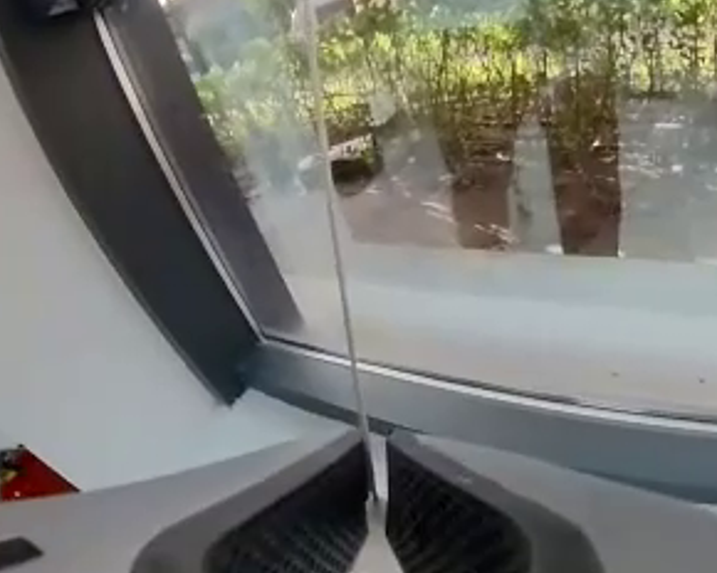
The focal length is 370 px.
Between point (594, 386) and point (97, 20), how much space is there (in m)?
0.74

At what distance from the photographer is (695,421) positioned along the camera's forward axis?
323mm

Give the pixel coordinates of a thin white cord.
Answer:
[312,58]

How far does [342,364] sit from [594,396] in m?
0.33

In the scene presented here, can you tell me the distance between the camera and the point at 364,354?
530 mm

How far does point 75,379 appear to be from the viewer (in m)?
0.43

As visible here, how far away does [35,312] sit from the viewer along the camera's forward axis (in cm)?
38.2

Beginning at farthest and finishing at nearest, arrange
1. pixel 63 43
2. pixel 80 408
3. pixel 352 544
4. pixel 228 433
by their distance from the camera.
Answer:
pixel 228 433 > pixel 80 408 > pixel 63 43 > pixel 352 544

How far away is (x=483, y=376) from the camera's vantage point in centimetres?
45.1

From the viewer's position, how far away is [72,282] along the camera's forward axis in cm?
41.9

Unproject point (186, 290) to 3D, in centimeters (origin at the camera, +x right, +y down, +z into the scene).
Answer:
(-25.3, 0.8, 52.9)

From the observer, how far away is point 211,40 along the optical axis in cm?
36.8

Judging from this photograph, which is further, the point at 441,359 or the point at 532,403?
the point at 441,359

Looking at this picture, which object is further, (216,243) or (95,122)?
(216,243)

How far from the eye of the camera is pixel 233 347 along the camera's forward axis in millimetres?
611

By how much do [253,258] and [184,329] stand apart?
149 millimetres

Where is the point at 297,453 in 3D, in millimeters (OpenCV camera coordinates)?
(-17, 46, 99)

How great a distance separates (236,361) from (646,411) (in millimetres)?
594
